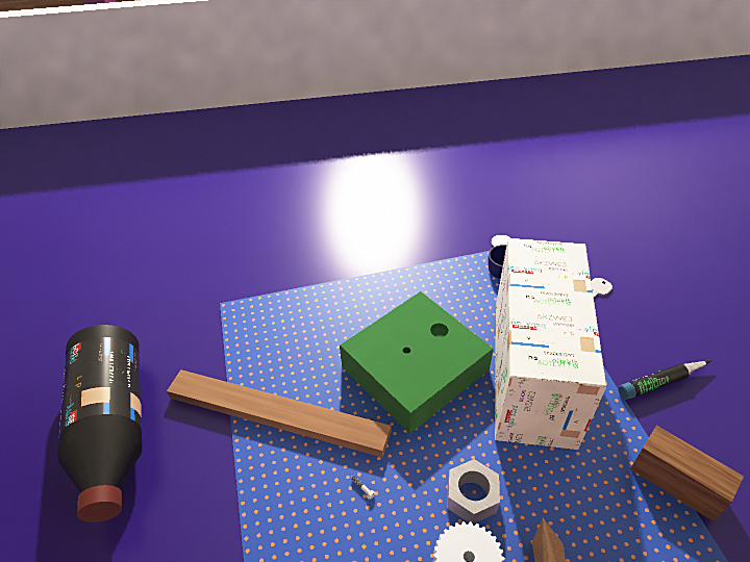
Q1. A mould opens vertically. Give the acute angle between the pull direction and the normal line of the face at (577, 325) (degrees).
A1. 0 deg.

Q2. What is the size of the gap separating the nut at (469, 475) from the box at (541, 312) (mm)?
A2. 35 mm.

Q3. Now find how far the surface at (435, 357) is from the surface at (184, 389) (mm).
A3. 228 mm.

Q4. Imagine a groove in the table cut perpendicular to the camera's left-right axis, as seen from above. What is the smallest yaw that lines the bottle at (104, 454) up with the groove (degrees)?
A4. 15 deg.

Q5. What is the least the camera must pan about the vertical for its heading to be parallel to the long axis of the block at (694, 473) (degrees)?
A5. 48 deg.

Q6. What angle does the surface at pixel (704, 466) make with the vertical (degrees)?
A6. 90 deg.

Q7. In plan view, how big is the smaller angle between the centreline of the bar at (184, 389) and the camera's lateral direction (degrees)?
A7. 18 deg.

